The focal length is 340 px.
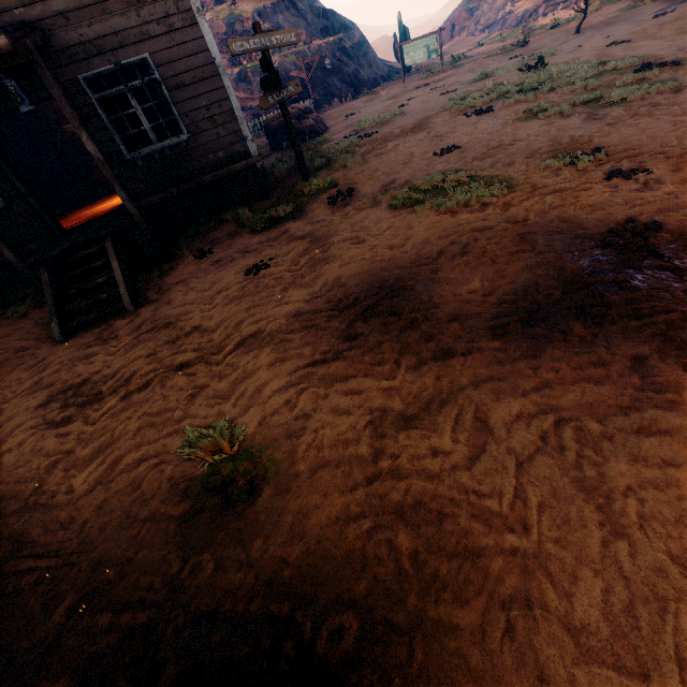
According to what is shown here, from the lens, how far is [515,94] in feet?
33.3

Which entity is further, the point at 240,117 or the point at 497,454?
the point at 240,117

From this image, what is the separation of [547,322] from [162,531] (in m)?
3.46

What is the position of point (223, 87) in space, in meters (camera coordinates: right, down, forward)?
(-2.65, -5.67, 7.61)

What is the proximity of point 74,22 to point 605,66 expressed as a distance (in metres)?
13.6

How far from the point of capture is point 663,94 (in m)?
6.87

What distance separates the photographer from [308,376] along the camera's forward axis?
325 centimetres

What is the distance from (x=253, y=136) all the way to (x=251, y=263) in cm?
1868

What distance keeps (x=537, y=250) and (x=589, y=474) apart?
274cm

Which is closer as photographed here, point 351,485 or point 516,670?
point 516,670

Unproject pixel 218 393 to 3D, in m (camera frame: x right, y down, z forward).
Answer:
(-1.26, 0.50, 3.45)

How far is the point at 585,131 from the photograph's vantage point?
6.51 meters

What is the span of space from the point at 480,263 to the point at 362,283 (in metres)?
1.41

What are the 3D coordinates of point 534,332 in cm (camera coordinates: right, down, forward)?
(164, -10, 295)

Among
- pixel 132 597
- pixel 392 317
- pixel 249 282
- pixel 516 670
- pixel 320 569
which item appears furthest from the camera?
pixel 249 282

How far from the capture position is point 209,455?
2799 millimetres

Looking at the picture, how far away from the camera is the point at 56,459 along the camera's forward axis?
3.34m

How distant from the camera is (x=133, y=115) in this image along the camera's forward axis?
12227 millimetres

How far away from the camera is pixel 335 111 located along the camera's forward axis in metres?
20.2

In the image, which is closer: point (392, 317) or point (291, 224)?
point (392, 317)

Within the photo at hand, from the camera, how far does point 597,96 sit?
7.93m

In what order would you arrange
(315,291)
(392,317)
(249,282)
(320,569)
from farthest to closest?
(249,282) > (315,291) > (392,317) > (320,569)

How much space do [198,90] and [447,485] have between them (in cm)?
915
